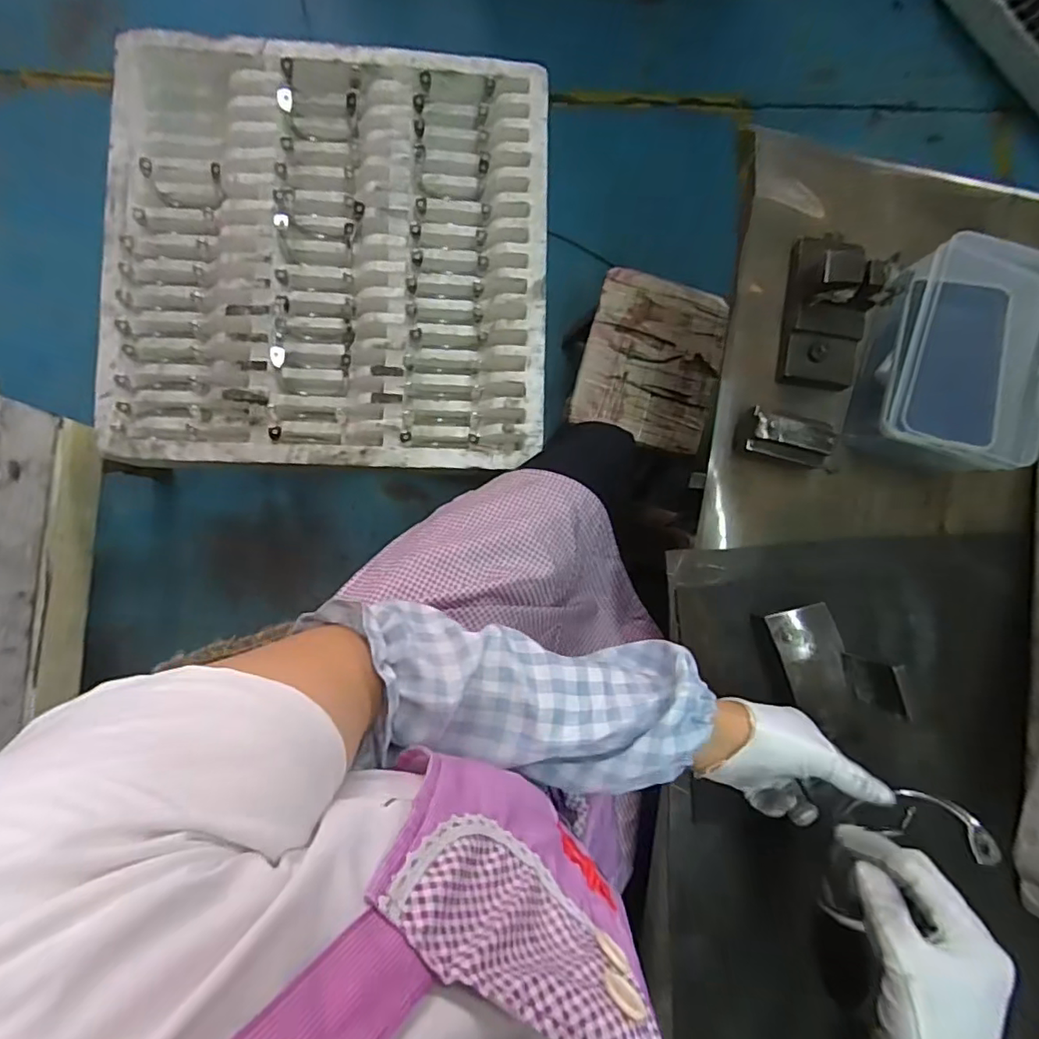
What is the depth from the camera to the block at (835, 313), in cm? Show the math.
Opposite edges: (842, 240), (822, 389)
True size across the line of sight ≈ 13.1 cm
Size in the image = √((842 - 822)² + (389 - 240)²) = 150 px
Focal length ≈ 580 px
Distance = focal length · true size / size in the image = 580 · 13.1 / 150 = 50.7 cm
